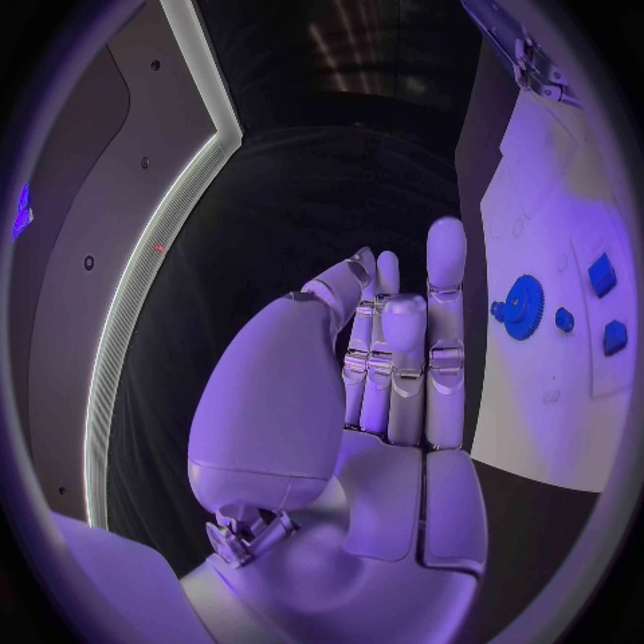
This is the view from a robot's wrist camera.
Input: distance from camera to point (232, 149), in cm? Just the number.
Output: 113.3
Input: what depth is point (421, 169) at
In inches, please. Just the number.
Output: 27.7
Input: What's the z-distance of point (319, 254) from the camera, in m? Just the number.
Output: 0.701
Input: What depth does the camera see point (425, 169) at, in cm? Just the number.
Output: 69.9
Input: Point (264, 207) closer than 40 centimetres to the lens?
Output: No
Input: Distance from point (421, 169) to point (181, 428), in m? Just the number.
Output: 1.471
